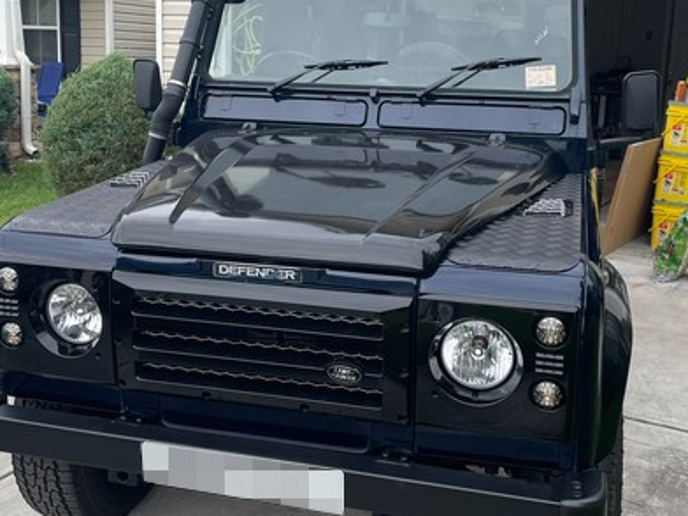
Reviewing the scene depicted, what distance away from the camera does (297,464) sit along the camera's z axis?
2.41 meters

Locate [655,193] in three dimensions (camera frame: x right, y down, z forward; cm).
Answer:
(267, -55, 759)

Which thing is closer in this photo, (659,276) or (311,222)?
(311,222)

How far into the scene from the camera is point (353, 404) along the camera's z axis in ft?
7.89

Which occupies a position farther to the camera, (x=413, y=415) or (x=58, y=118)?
(x=58, y=118)

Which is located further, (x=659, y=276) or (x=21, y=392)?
(x=659, y=276)

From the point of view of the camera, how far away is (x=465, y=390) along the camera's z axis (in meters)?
2.31

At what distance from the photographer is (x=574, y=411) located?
226 centimetres

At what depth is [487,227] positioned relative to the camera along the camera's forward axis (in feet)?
8.66

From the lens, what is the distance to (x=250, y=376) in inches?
97.1

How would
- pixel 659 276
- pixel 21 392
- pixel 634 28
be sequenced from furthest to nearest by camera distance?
pixel 634 28 > pixel 659 276 > pixel 21 392

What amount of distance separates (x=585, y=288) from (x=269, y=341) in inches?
33.2

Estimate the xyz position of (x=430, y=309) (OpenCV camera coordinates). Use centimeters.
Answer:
(22, 13, 228)

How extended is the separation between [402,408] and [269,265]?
0.52m

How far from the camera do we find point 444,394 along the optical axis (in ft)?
7.58

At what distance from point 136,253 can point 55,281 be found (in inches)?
10.0

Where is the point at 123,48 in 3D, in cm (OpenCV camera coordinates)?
(-332, -316, 1318)

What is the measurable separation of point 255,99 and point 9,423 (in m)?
1.63

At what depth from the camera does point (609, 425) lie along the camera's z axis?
2412 millimetres

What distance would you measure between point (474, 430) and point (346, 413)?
0.35 metres

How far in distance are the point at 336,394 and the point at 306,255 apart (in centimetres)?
39

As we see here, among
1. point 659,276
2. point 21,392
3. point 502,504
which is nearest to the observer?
point 502,504

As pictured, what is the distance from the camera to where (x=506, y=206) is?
9.18 ft
